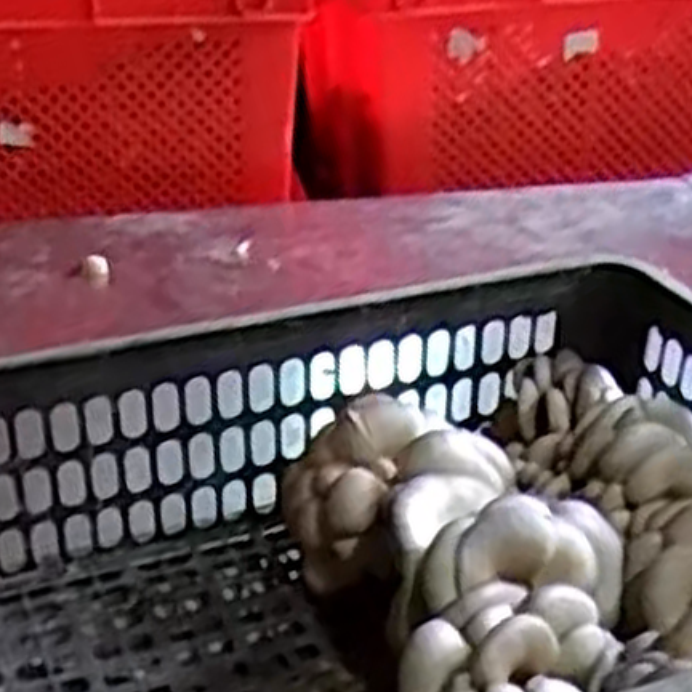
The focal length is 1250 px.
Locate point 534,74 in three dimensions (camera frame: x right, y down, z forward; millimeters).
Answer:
(209, -300, 1422)

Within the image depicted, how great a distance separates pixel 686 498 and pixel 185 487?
1.053 ft

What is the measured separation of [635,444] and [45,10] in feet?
2.647

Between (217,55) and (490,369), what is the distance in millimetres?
599

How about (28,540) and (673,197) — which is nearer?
(28,540)

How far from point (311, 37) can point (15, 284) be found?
409 mm

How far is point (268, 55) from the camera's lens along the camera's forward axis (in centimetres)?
133.8

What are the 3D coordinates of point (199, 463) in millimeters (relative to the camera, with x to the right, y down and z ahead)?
(-97, 78, 824)

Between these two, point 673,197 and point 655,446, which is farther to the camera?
point 673,197

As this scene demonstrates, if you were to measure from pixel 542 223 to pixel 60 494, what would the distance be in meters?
0.694

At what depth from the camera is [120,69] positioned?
1328 millimetres

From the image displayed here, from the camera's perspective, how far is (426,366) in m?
0.858

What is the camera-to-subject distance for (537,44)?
1391 mm

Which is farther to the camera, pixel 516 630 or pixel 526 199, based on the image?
pixel 526 199

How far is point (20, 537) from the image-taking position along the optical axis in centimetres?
79.9

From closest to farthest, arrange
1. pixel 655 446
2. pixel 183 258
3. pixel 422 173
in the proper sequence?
pixel 655 446, pixel 183 258, pixel 422 173

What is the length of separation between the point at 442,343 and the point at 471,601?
229mm

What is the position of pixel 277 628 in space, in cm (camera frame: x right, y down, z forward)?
(-4.3, 17.7, 77.2)

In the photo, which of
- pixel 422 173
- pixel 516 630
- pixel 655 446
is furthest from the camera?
pixel 422 173

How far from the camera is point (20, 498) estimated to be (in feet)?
2.571

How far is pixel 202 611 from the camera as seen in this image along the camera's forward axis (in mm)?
788

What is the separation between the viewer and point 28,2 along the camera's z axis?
126.3 cm

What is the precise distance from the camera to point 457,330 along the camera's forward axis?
2.806 feet
